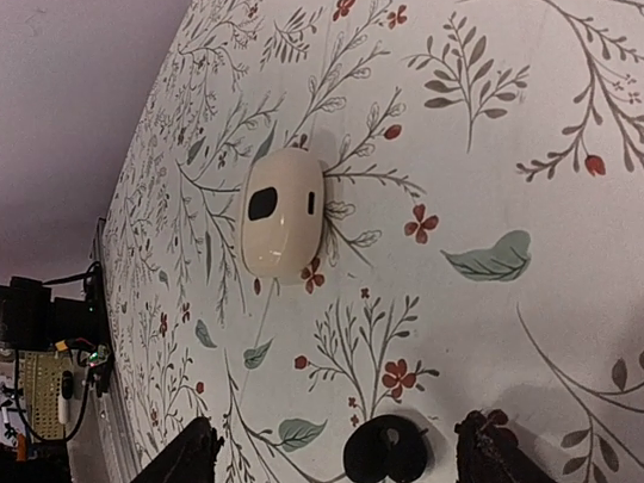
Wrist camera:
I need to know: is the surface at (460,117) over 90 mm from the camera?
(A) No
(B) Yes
B
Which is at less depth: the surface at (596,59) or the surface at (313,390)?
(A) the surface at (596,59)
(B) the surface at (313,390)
A
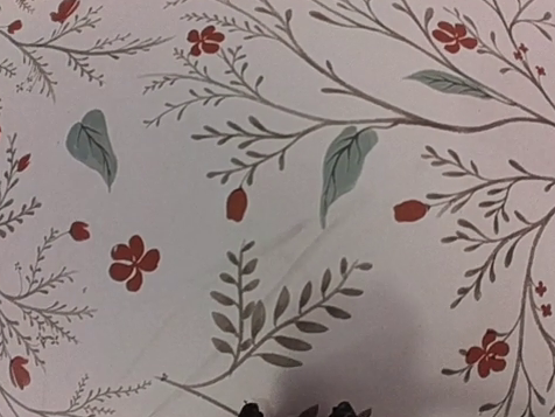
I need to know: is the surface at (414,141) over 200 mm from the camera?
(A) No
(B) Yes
A
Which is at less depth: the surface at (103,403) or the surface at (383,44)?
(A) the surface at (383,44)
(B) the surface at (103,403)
B
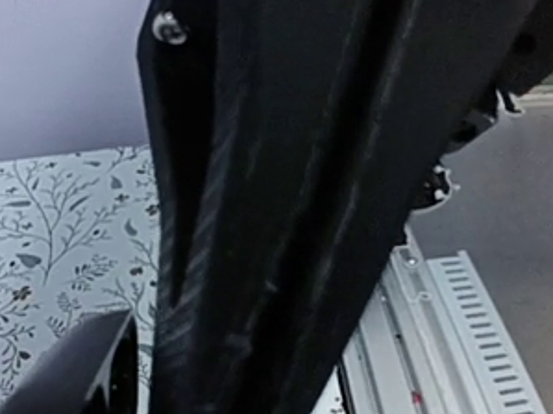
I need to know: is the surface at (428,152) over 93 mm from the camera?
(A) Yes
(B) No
B
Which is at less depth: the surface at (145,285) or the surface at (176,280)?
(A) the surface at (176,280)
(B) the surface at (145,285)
A
